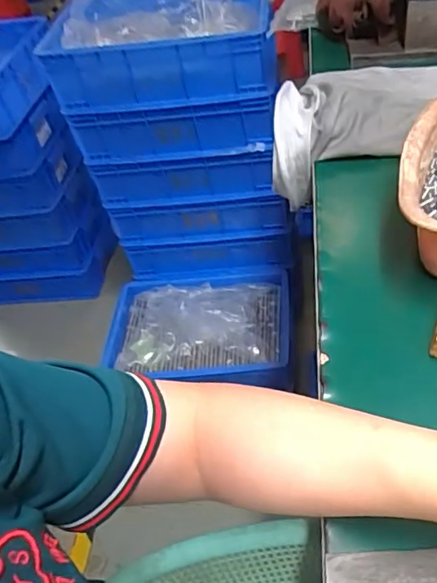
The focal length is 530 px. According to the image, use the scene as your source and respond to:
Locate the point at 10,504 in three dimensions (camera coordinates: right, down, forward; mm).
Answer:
(-96, 103, 260)

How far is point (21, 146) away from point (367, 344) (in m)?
1.06

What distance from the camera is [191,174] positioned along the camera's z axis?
1.09 m

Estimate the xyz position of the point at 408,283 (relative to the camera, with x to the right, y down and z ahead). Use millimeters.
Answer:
(161, -5, 421)

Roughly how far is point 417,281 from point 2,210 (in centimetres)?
114.0

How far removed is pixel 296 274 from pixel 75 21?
0.62m

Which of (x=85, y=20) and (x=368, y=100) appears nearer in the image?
(x=368, y=100)

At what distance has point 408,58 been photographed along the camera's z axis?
68.5cm

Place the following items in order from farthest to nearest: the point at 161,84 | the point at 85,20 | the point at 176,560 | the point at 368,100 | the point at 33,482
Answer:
the point at 85,20 → the point at 161,84 → the point at 368,100 → the point at 176,560 → the point at 33,482

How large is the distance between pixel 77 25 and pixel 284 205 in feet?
1.55

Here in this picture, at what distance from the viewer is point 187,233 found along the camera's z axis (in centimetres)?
119.7

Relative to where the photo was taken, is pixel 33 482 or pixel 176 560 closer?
pixel 33 482

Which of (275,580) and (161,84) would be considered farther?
(161,84)

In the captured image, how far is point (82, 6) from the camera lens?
3.539 ft

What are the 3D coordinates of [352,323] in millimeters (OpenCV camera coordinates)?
(107, 27, 397)

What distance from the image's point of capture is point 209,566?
0.37 m

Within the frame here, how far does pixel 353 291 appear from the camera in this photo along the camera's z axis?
0.42 meters

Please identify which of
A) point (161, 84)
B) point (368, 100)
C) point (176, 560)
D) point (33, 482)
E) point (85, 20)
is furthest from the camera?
point (85, 20)

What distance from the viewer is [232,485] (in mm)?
304

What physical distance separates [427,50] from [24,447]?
67.8 cm

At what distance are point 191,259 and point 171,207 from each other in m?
0.14

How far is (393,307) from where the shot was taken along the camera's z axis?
404mm

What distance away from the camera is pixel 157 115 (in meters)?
1.01
